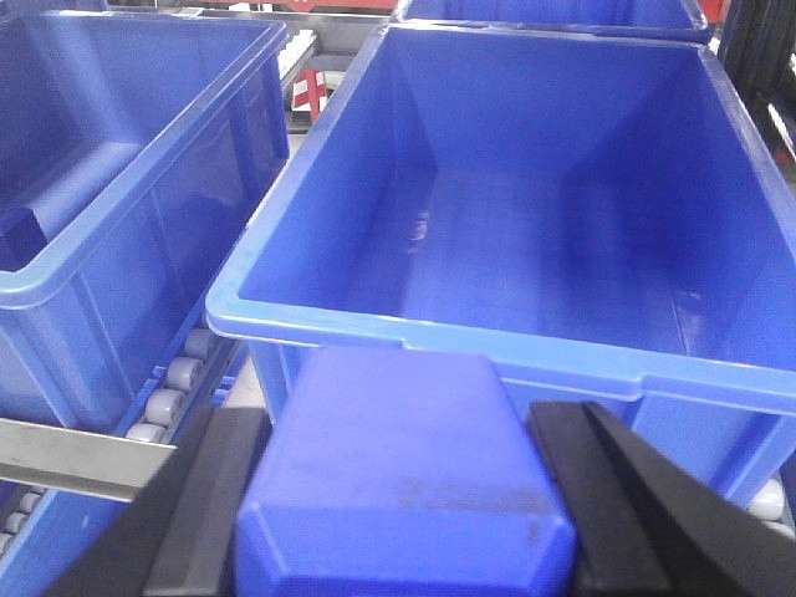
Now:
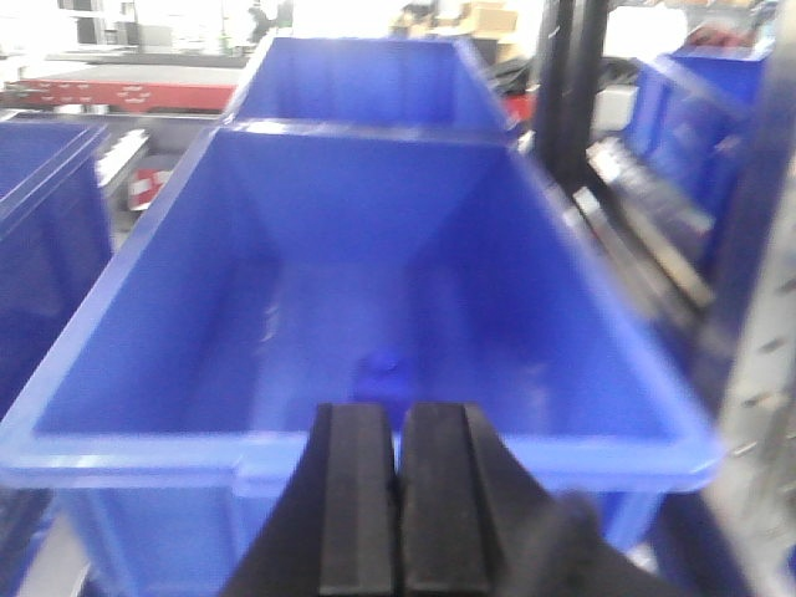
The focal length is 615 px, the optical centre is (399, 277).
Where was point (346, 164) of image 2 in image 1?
[513, 68]
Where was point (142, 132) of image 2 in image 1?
[310, 31]
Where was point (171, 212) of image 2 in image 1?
[345, 110]
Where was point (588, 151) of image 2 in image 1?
[792, 58]
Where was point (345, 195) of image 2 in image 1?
[508, 101]
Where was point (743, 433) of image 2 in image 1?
out of view
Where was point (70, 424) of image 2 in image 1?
[262, 292]
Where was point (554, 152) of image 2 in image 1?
[742, 63]
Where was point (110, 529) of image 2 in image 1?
[291, 382]
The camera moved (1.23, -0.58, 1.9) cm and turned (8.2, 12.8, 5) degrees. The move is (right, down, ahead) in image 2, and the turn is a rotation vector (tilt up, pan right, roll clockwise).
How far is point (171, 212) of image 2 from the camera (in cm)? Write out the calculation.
Same point in image 1: (345, 110)
Lens distortion: small
With the camera's turn undone = (345, 110) rotated by (-8.2, -12.8, -5) degrees = (194, 208)
Disparity in x = 194 - 171 = 23 px
Pixels from centre = 194 - 399 = -205 px
Depth = (focal length · move right - pixels from centre · move ahead) / disparity = (615 · 1.23 - (-205) · 1.9) / 23 = (756.45 - (-389.5)) / 23 = 1145.95 / 23 = 49.8 cm
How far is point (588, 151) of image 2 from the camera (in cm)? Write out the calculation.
Same point in image 1: (792, 58)
Lens distortion: small
With the camera's turn undone = (792, 58) rotated by (-8.2, -12.8, -5) degrees = (596, 147)
Disparity in x = 596 - 588 = 8 px, too small to triangulate
Estimated depth ≈ 103.5 cm
